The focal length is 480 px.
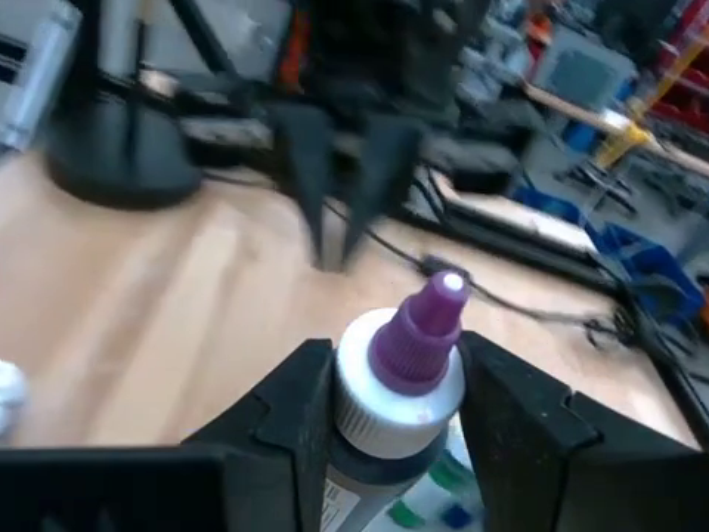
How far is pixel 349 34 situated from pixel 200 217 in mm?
289

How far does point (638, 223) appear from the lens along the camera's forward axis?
126.95 inches

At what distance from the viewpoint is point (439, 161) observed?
0.813 feet

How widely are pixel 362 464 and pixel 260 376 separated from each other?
27.1cm

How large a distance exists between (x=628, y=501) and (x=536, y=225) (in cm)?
70.7

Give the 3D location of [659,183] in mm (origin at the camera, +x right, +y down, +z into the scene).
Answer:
(2404, -646, 3789)

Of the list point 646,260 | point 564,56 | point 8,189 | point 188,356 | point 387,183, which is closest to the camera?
point 387,183

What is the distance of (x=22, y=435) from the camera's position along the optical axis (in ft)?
0.872

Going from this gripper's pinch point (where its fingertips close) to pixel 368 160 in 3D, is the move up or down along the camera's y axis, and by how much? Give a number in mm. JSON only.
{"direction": "up", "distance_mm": 67}

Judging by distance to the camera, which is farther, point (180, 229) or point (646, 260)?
point (646, 260)

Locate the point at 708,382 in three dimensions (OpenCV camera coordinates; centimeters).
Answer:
(162.0, 53.1, 219.5)

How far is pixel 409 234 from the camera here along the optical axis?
584mm

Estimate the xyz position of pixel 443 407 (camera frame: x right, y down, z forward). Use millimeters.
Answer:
(17, 27, 90)

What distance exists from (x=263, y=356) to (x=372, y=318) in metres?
0.287

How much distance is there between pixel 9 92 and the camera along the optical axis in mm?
508

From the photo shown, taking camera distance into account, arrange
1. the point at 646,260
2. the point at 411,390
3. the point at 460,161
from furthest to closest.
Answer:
1. the point at 646,260
2. the point at 460,161
3. the point at 411,390

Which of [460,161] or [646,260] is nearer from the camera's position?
[460,161]

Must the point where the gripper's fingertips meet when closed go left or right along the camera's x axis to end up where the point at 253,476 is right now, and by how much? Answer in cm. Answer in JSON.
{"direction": "left", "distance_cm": 1.9}

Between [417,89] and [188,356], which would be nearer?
[417,89]

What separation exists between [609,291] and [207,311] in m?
0.522

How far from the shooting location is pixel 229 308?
0.394 metres

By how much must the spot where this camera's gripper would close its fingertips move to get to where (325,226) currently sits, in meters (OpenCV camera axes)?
(-0.022, -0.036, 0.103)

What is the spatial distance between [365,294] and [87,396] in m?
0.254

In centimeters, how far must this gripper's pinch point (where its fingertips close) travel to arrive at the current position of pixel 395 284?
39.1

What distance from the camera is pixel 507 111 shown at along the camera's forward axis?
0.228 metres

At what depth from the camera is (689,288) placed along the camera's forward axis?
93.90 inches

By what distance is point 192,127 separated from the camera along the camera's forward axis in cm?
24.7
